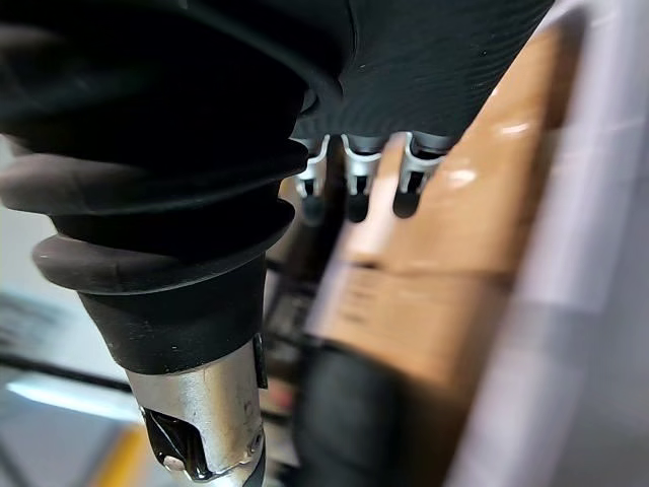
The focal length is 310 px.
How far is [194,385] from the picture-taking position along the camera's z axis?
0.235ft

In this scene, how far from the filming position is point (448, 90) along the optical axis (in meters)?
0.07

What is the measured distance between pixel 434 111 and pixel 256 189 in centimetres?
5.1

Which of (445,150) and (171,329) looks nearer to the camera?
(171,329)

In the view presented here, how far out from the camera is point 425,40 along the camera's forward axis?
0.05m

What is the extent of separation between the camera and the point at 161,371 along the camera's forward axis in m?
0.07

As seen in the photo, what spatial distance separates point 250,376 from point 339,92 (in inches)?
2.82

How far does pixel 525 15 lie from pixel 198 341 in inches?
3.51

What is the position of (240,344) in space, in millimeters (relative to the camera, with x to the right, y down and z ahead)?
(-18, 21, 74)

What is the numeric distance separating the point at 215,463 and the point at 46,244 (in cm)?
6.5

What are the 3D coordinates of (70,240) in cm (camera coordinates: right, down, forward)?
(-4.3, -0.3, 5.4)

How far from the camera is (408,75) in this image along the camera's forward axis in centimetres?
6.2

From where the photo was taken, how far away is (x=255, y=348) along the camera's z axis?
81mm

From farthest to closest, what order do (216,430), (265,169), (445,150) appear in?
(445,150)
(216,430)
(265,169)

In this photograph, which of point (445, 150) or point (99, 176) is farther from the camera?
point (445, 150)

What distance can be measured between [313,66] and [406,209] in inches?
4.51

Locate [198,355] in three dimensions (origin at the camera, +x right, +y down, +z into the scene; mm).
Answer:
(-26, 22, 69)

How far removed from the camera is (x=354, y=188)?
0.494 feet

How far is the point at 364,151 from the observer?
127mm

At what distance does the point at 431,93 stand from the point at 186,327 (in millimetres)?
75

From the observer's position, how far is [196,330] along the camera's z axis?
2.59 inches

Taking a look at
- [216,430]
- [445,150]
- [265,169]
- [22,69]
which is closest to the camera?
[22,69]
